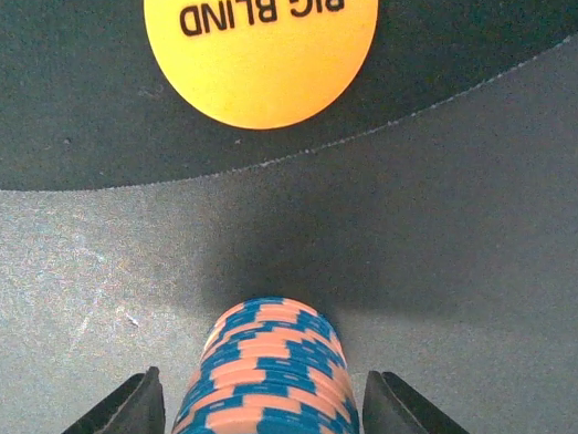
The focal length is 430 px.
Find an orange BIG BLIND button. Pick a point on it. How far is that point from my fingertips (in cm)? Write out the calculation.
Where the fingertips would meet: pixel (264, 394), depth ~ 9.6 cm
Orange BIG BLIND button: pixel (258, 32), depth ~ 9.1 cm
Ahead = object depth - fingertip depth = 9.1 - 9.6 = -0.5 cm
Right of the fingertips ~ -0.1 cm
Down from the fingertips ~ -7.8 cm
Total distance = sqrt(ahead**2 + right**2 + down**2) = sqrt((-0.5)**2 + (-0.1)**2 + (-7.8)**2) = 7.8 cm
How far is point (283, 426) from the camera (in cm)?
7.7
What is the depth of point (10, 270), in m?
0.12
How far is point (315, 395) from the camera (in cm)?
8.5
